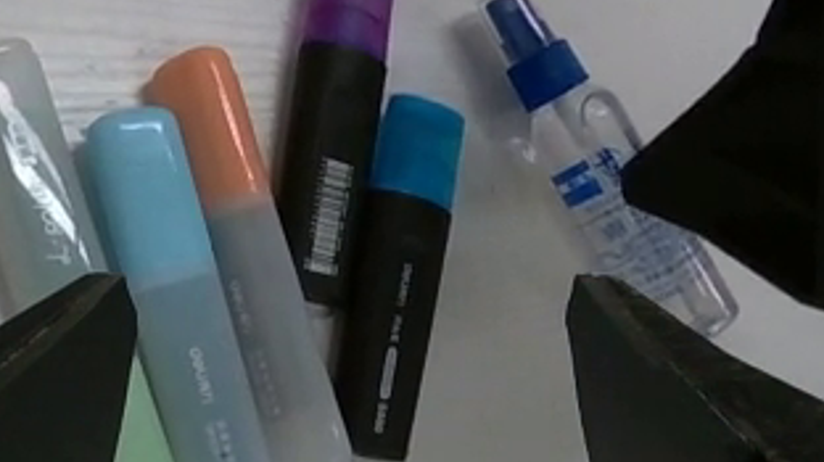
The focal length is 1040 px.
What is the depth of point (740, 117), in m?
0.258
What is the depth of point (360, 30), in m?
0.305
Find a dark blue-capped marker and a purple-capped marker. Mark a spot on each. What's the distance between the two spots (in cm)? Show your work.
Dark blue-capped marker: at (418, 146), depth ≈ 30.6 cm
Purple-capped marker: at (347, 19), depth ≈ 30.4 cm
Offset in the image plane ≈ 4.3 cm
Depth offset = 30.6 - 30.4 = 0.2 cm
Distance = √(offset in the image plane² + depth offset²) = √(4.3² + 0.2²) = 4.3 cm
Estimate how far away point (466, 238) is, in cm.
32.5
